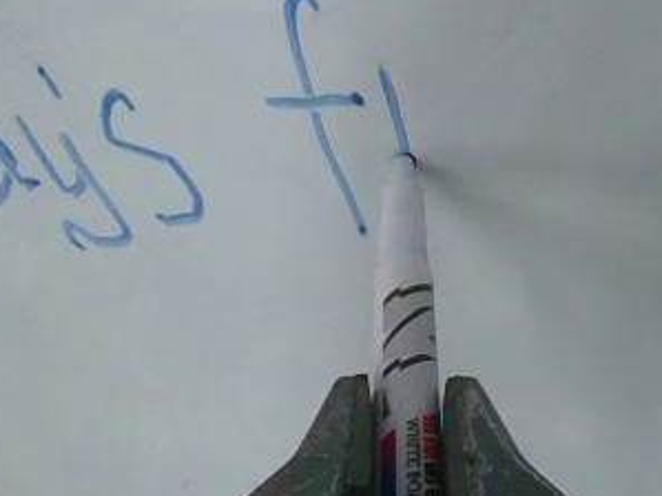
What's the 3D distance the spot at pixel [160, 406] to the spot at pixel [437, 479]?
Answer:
0.176 m
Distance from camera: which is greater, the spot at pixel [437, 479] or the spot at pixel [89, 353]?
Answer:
The spot at pixel [89, 353]
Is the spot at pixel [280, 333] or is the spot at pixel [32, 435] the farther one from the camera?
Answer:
The spot at pixel [32, 435]
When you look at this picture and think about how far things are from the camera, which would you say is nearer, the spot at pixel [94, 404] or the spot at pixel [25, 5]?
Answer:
The spot at pixel [25, 5]
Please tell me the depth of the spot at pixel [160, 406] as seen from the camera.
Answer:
0.277 m
